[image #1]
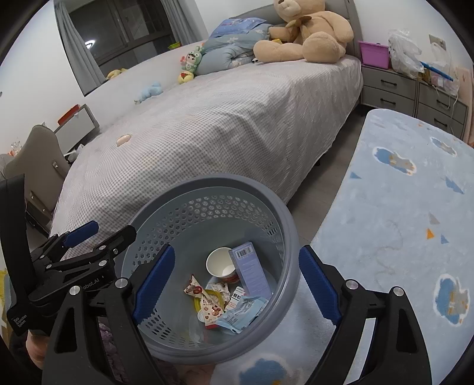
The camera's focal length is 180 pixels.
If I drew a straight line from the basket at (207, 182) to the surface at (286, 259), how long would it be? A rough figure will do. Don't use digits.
Eighteen centimetres.

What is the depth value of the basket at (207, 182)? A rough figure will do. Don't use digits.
Twenty-eight centimetres.

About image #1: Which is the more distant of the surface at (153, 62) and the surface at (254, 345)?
The surface at (153, 62).

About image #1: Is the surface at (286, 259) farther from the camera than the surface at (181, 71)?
No.

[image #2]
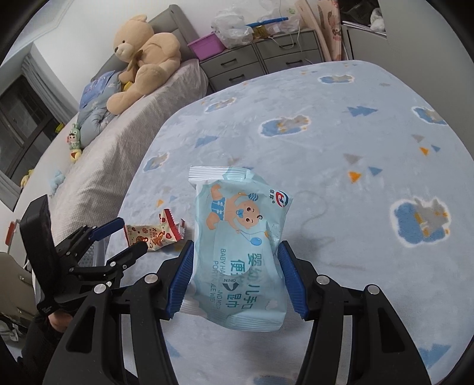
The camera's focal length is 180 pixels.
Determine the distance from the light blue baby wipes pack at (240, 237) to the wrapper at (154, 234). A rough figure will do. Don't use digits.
Seventeen centimetres.

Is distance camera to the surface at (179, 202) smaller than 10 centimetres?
No.

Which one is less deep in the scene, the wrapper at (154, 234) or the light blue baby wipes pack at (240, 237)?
The light blue baby wipes pack.

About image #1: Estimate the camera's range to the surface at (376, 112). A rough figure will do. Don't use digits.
Thirty-three centimetres.

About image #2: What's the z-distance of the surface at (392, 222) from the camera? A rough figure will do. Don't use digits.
Thirteen centimetres.

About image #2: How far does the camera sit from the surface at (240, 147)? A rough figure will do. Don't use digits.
Twenty-nine centimetres.

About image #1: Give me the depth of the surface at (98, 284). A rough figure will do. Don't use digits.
Nine centimetres.

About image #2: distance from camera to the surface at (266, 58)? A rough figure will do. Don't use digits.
One hundred five centimetres.

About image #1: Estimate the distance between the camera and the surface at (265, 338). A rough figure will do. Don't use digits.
Thirteen centimetres.

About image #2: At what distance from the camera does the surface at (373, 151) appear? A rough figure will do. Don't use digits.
Eighteen centimetres.

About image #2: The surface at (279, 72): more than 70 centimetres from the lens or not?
No.

